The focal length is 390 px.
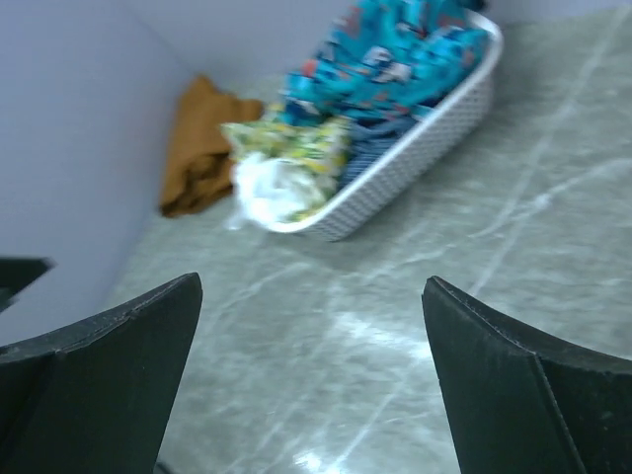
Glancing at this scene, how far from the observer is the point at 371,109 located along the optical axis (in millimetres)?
441

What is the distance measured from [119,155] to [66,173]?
0.109m

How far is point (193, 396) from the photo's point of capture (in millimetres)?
541

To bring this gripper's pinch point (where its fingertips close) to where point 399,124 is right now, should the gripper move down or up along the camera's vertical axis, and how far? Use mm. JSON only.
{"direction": "up", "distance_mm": 140}

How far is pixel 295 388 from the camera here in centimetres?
45.8

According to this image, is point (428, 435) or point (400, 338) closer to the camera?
point (428, 435)

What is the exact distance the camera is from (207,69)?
895 millimetres

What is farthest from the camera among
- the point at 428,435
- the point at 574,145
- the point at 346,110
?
the point at 346,110

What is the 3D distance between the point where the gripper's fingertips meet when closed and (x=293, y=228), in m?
0.305

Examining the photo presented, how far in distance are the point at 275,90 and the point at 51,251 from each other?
1.745ft

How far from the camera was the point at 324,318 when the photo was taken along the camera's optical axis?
479 mm

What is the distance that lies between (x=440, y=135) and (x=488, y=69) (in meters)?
0.081

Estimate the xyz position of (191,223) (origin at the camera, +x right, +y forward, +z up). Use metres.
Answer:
(-0.252, 0.736, 0.022)

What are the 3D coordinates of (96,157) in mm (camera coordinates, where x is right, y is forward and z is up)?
(-457, 773, 156)

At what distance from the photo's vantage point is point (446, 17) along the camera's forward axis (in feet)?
1.444

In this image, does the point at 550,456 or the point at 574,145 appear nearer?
the point at 550,456

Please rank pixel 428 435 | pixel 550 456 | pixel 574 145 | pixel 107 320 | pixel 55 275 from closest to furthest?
pixel 550 456 < pixel 107 320 < pixel 428 435 < pixel 574 145 < pixel 55 275

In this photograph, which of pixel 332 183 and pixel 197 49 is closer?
pixel 332 183

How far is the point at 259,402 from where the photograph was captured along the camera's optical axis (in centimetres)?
47.7

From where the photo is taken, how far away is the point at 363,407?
1.324 feet

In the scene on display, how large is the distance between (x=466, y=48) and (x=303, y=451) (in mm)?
458

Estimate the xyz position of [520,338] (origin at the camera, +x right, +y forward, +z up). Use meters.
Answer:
(0.044, 0.085, -0.023)

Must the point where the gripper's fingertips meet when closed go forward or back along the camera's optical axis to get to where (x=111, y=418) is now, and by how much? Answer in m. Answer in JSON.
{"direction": "back", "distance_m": 0.061}

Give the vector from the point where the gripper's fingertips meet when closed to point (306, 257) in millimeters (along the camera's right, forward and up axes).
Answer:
(-19, 391, -12)

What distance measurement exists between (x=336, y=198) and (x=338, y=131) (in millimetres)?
101

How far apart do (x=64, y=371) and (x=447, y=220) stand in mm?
423

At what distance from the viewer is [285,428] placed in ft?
1.449
